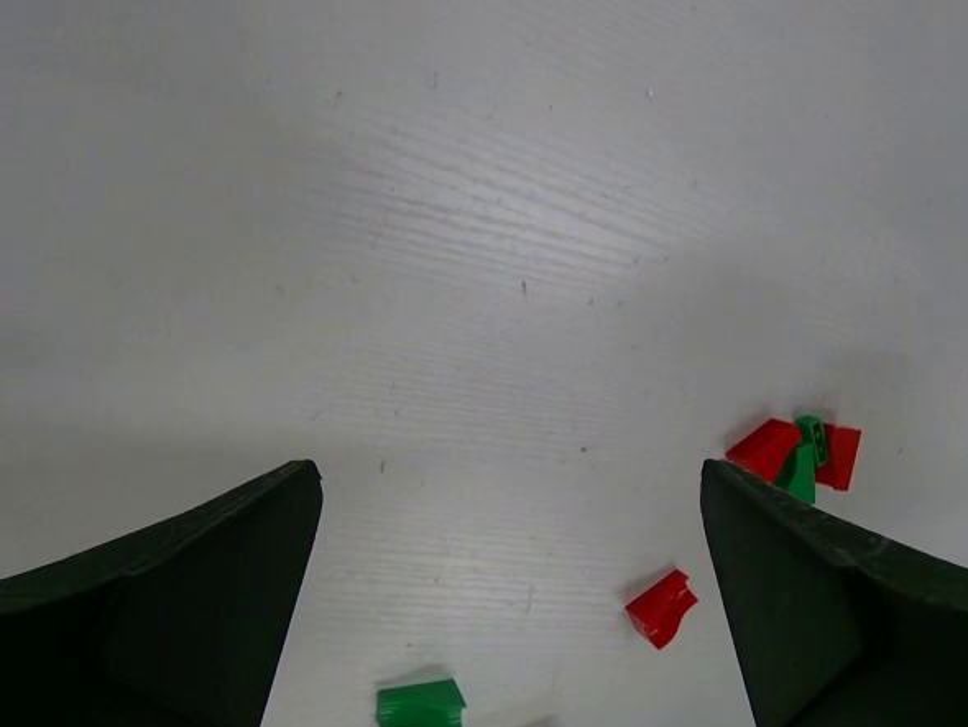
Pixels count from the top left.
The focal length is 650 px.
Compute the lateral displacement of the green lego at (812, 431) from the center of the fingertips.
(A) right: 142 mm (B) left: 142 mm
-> (A)
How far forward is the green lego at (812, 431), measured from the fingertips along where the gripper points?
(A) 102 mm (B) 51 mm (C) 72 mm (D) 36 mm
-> (A)
